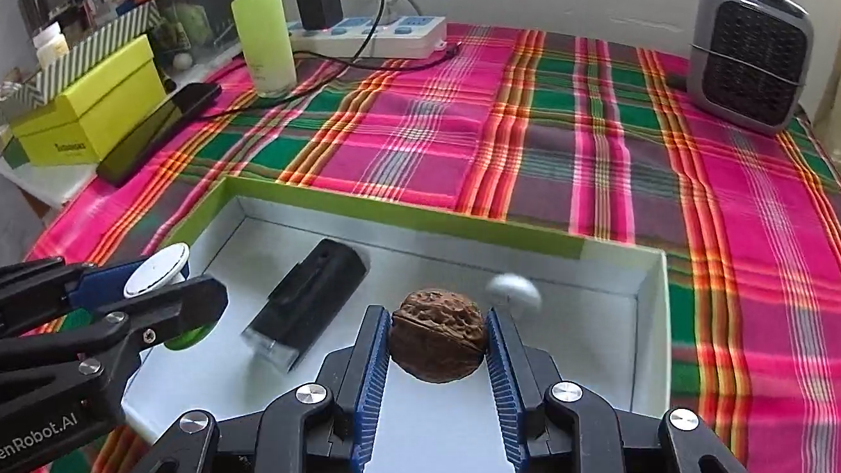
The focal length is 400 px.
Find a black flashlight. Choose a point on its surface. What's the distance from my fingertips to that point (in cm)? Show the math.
Where the fingertips would meet: pixel (436, 328), depth: about 12.9 cm
Black flashlight: pixel (309, 302), depth: about 16.7 cm
Forward = object depth - fingertip depth = 16.7 - 12.9 = 3.8 cm
Right of the fingertips: about -5.6 cm
Down from the fingertips: about 0.0 cm
Straight-line distance = sqrt(forward^2 + right^2 + down^2) = sqrt(3.8^2 + (-5.6)^2 + 0.0^2) = 6.8 cm
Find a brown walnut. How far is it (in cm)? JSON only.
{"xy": [437, 334], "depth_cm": 11.0}
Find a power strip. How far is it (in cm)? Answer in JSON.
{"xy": [415, 42], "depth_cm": 38.0}
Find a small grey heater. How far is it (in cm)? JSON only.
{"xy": [751, 49], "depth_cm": 23.0}
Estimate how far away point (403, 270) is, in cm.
20.1
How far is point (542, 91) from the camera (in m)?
0.328
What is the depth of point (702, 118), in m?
0.291
